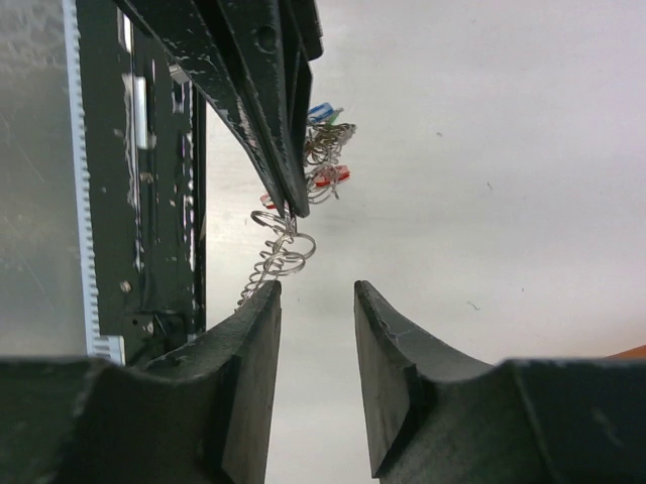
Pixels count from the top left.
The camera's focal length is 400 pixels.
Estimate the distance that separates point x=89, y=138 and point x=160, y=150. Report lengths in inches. around 3.0 inches
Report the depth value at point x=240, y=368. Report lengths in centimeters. around 7.3 centimeters
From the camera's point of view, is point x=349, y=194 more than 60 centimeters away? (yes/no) no
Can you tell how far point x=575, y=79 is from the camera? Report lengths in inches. around 16.0 inches
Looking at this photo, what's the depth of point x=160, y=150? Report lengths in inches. around 16.4 inches
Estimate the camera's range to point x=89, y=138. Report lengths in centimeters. around 41.2 centimeters
